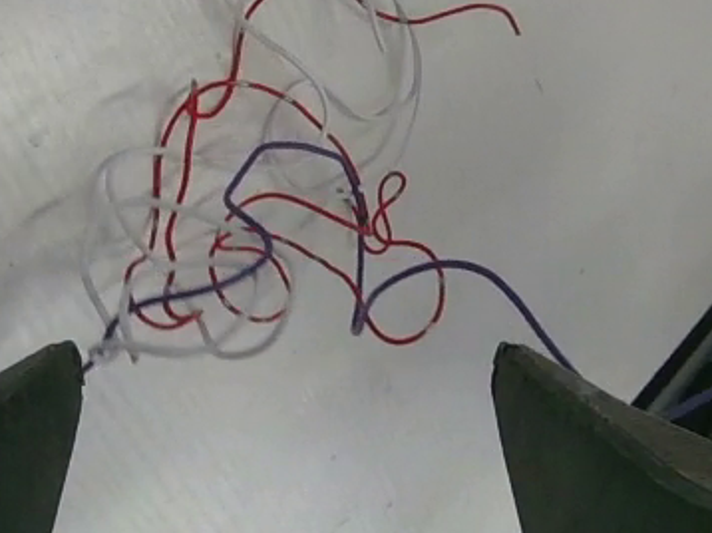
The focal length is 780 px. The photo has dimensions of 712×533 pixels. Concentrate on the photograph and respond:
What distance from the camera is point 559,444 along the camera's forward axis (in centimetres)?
11.4

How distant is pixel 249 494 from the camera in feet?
0.788

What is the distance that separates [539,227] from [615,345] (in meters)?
0.085

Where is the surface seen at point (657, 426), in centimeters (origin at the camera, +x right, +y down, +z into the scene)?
(3.9, 2.1, 10.4)

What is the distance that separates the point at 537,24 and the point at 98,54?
178mm

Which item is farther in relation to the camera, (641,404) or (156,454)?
(641,404)

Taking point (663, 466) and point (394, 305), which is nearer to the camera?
point (663, 466)

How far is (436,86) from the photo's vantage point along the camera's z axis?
10.67 inches

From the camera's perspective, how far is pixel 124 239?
20.2cm

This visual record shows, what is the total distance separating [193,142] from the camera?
0.695 feet

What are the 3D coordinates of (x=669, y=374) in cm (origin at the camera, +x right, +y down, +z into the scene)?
(15.9, 5.6, 41.1)

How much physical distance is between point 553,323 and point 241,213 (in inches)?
6.47

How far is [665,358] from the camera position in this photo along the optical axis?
1.326ft

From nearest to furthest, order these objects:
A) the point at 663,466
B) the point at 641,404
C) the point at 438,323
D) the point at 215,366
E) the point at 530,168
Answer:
the point at 663,466, the point at 215,366, the point at 438,323, the point at 530,168, the point at 641,404

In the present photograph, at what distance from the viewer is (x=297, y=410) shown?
0.249m

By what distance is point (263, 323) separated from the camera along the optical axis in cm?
23.5

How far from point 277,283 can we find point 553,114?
0.145m

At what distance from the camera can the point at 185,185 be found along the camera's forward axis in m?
0.212

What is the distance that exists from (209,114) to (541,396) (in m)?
0.130

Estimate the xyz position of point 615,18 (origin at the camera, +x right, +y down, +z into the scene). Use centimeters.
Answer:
(10.8, -10.4, 33.5)

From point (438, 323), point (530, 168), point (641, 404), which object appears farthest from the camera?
point (641, 404)

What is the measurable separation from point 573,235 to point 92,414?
21.6 centimetres

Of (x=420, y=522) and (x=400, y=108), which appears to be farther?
(x=420, y=522)
